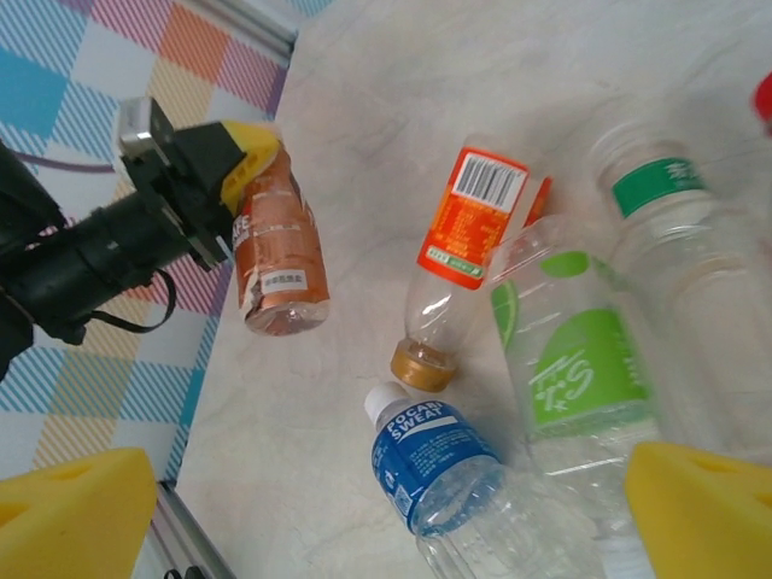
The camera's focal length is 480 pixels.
In image terms, which way, right or left, should the gripper shift to go from the green-labelled bottle at (577, 363) over to the blue-labelled bottle at (437, 458)? Format: JSON -> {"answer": "left"}
To stack the green-labelled bottle at (577, 363) on top of the blue-labelled bottle at (437, 458), which way across the picture must the green-labelled bottle at (577, 363) be moved, right or left? Format: JSON -> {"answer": "left"}
Tearing strips off a print of this image starting at its top, which of the green-labelled bottle at (577, 363) or the orange-labelled bottle at (474, 237) is torn away first? Format: JSON -> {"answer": "the orange-labelled bottle"}
If the image is covered over from the top downward, is the green-labelled bottle at (577, 363) hidden before the blue-labelled bottle at (437, 458)? Format: JSON -> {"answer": "yes"}
